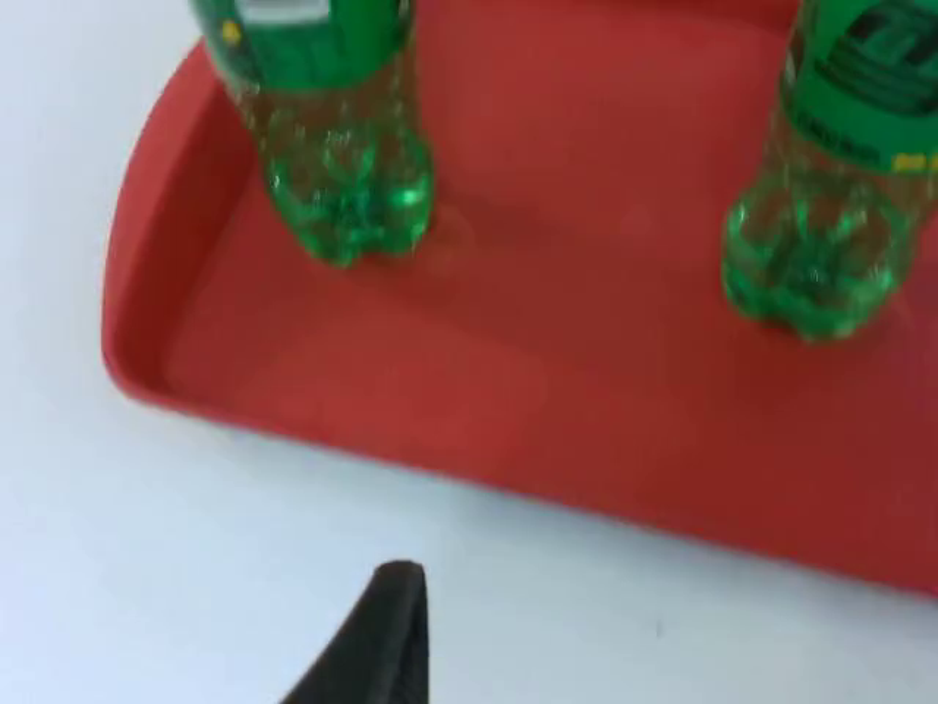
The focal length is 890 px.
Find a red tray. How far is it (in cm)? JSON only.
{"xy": [554, 352], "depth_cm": 32.6}
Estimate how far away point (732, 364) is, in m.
0.321
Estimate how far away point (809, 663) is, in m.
0.276
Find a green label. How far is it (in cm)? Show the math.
Position in the image: (282, 44)
Endpoints: (208, 45), (402, 45)
Apparent span = 402 - 208 = 194 px
Physical span ≈ 5.5 cm
Distance = focal length × physical span / apparent span = 890 × 5.5 / 194 = 25.2 cm
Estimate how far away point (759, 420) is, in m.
0.310
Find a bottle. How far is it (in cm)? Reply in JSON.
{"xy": [317, 72], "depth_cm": 25.5}
